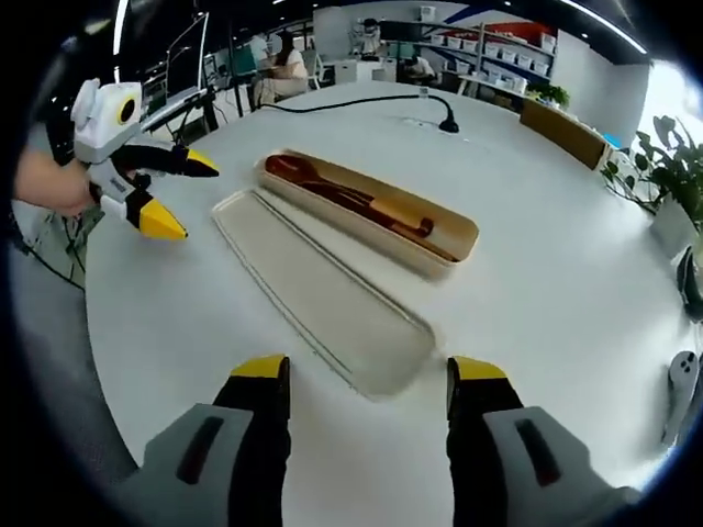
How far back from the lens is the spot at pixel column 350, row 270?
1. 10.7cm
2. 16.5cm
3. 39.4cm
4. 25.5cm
2
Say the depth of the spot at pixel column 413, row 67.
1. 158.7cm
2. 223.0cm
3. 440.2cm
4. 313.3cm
4
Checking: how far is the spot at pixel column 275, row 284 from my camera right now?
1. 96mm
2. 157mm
2
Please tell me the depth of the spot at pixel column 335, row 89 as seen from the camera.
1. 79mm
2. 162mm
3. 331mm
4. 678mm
4
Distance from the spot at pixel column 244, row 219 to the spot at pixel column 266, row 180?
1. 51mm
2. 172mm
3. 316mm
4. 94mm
1
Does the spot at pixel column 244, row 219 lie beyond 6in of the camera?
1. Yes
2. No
1
